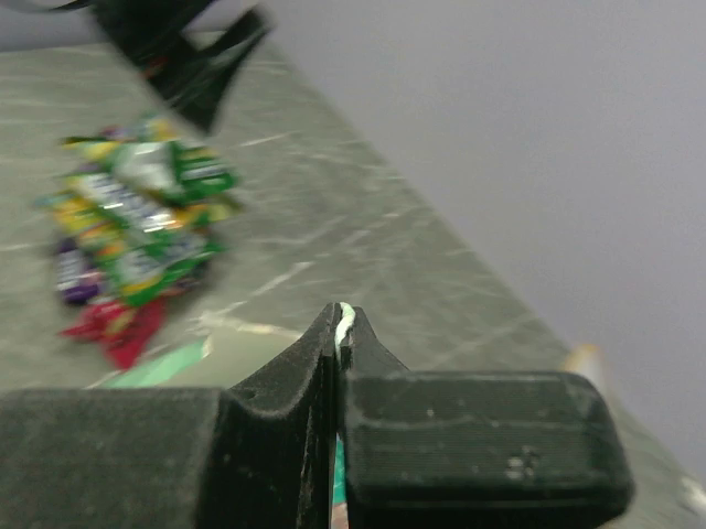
Of the pair the spot at (395, 198) and the spot at (145, 322), the one farther out is the spot at (395, 198).
Taking depth into account, the spot at (145, 322) and the spot at (623, 252) are 60.6 centimetres apart.
The distance separating the spot at (349, 249) and the spot at (78, 82) is roughly 46.7 centimetres.
The depth of the spot at (65, 164) is 54.7 centimetres.
Of the spot at (159, 165) and the spot at (78, 82), the one nearer the lens is the spot at (159, 165).
